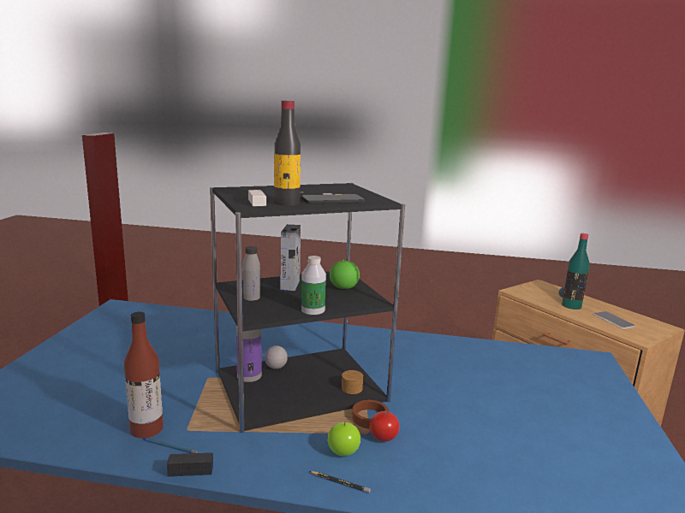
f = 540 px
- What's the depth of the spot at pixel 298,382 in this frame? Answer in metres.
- Around 1.52 m.
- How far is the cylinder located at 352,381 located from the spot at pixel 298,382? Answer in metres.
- Around 0.16 m.
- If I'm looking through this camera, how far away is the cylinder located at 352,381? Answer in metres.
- Around 1.46 m.
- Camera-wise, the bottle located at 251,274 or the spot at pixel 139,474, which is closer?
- The spot at pixel 139,474.
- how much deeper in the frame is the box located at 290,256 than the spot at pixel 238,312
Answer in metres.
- Around 0.22 m.
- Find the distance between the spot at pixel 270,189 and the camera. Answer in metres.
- Around 1.43 m.
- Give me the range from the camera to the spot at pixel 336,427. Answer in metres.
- Around 1.23 m.
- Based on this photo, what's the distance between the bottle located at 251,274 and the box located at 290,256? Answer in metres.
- Around 0.12 m.
